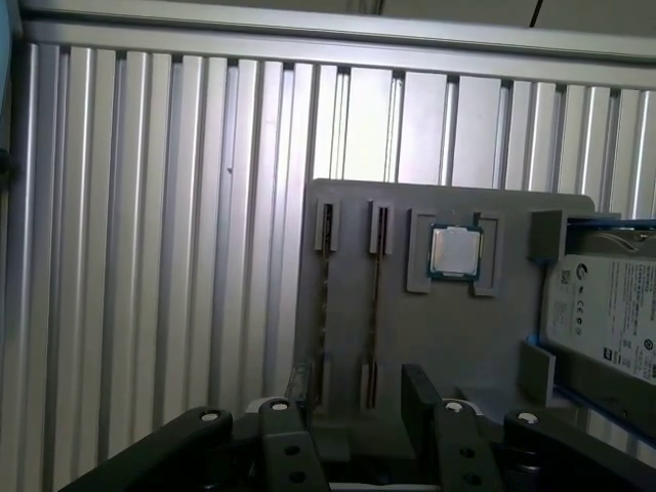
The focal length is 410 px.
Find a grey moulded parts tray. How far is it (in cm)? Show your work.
Pixel: (463, 330)
Opposite edges: (299, 299), (537, 315)
Apparent span = sqrt((537 - 299)**2 + (315 - 299)**2) = 239 px
True span ~ 16.9 cm
Depth = focal length * true span / apparent span = 410 * 16.9 / 239 = 29.0 cm
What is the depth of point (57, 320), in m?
0.291
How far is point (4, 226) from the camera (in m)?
0.286
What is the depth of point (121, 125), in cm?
28.4
